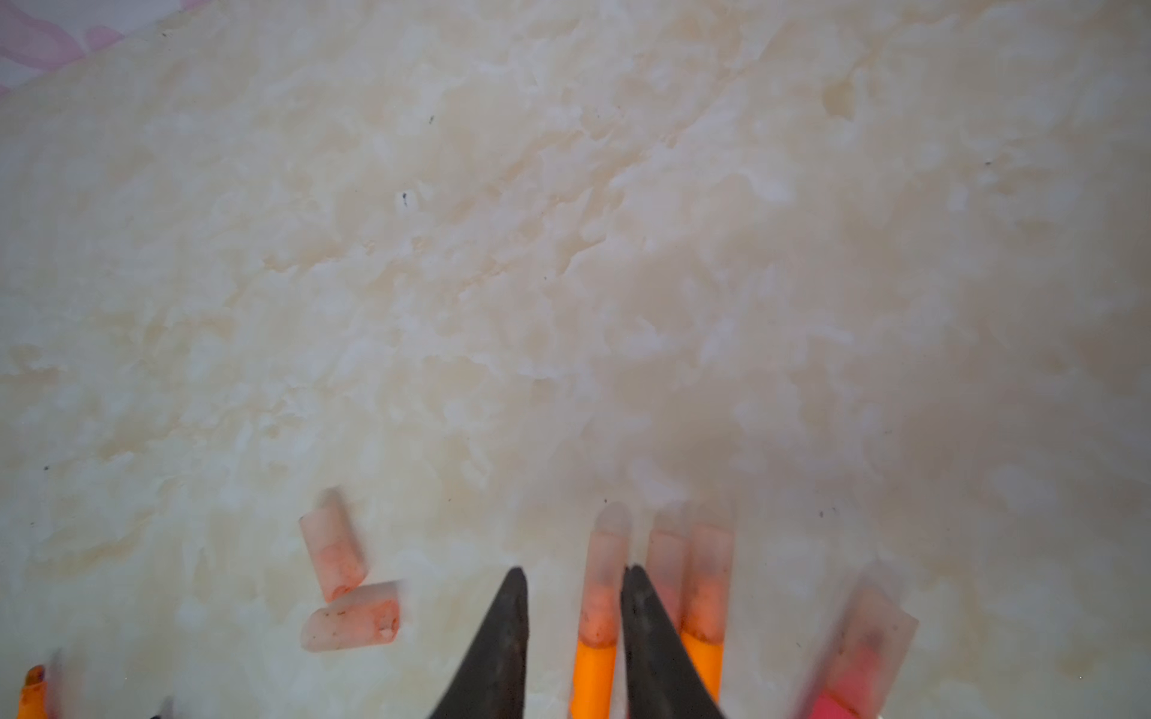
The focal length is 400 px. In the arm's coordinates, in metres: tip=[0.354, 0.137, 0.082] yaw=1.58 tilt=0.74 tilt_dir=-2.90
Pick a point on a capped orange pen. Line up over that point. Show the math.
Capped orange pen: at (595, 673)
Spot straight below the gripper: (605, 539)
Error right in the picture ≈ -0.003 m
Error up in the picture ≈ -0.040 m
Picture right, in the arm's axes = (cos(yaw), sin(yaw)) = (cos(1.58), sin(1.58)) = (-0.009, 1.000)
Picture up, in the arm's axes = (-sin(yaw), cos(yaw)) = (-1.000, -0.009)
Move = error right × picture right + error up × picture up = -0.003 × (-0.009, 1.000) + (-0.040) × (-1.000, -0.009) = (0.040, -0.003) m
Target = tip + move = (0.354, 0.137) + (0.040, -0.003) = (0.394, 0.134) m
Distance to move = √(0.040² + (-0.003)²) = 0.040 m
Lined up before moving (within 0.02 m)? 0.040 ≥ 0.02, so no
